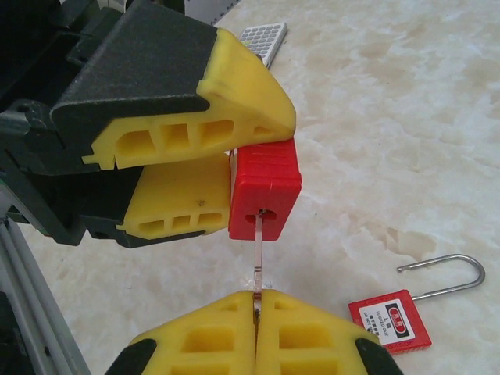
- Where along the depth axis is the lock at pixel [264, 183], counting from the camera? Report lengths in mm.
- Approximately 94 millimetres.
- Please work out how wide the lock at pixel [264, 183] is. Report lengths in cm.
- Something like 2.2 centimetres.
